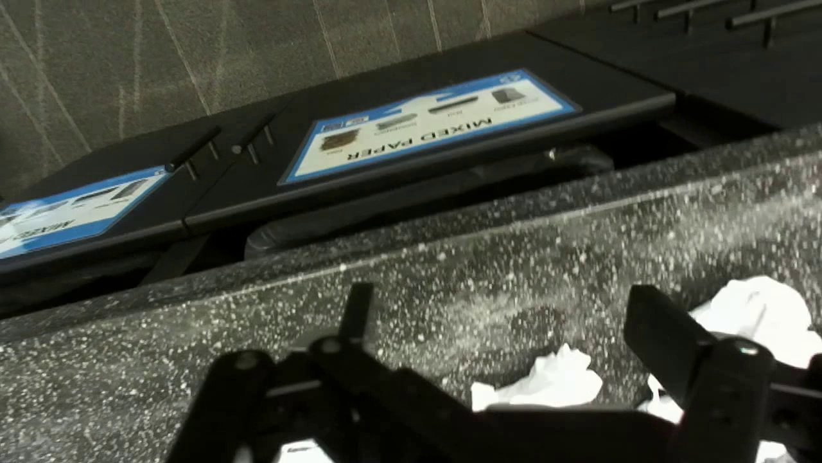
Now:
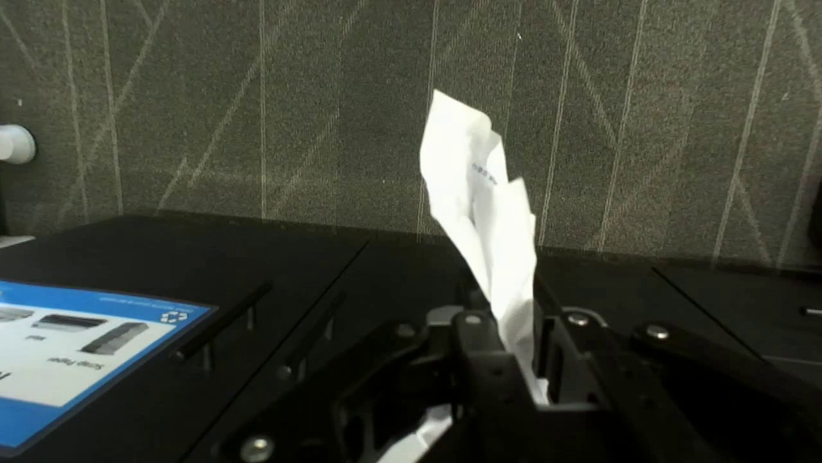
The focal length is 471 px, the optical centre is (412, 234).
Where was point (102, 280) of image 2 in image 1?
[102, 178]
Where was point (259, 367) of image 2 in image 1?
[229, 168]
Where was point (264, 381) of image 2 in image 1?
[234, 170]
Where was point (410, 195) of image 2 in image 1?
[319, 47]
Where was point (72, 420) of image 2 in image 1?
[124, 217]
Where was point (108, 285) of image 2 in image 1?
[109, 178]
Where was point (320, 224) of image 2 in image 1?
[257, 102]
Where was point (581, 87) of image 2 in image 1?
out of view
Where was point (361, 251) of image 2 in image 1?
[293, 103]
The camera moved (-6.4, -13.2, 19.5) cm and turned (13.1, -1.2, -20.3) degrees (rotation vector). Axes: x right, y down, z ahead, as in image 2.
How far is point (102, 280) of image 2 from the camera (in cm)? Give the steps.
Match in image 1: (102, 178)
Lens distortion: small
With the camera's turn undone = (102, 178) rotated by (-13.1, 1.2, 20.3) degrees = (142, 185)
Parallax in y = 185 − 280 = -95 px
Pixels from centre = 185 − 234 = -49 px
Depth = (focal length × move down − pixels from centre × move ahead) ÷ parallax = (471 × (-13.2) − (-49) × 19.5) ÷ (-95) = (-6217.2 − (-955.5)) ÷ (-95) = -5261.7 ÷ (-95) = 55.4 cm
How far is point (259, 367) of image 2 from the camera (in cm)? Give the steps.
Match in image 1: (229, 168)
Lens distortion: small
With the camera's turn undone = (229, 168) rotated by (-13.1, 1.2, 20.3) degrees = (258, 218)
Parallax in y = 218 − 367 = -149 px
Pixels from centre = 218 − 234 = -16 px
Depth = (focal length × move down − pixels from centre × move ahead) ÷ parallax = (471 × (-13.2) − (-16) × 19.5) ÷ (-149) = (-6217.2 − (-312)) ÷ (-149) = -5905.2 ÷ (-149) = 39.6 cm
